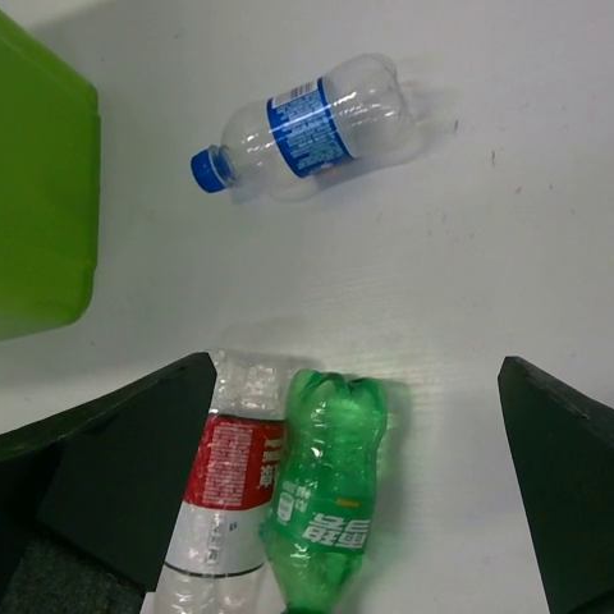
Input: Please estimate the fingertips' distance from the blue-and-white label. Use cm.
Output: 22.1 cm
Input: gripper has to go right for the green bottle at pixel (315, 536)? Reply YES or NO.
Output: NO
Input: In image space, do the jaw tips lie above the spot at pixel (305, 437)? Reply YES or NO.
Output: YES
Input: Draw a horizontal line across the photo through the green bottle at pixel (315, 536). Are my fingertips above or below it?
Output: above
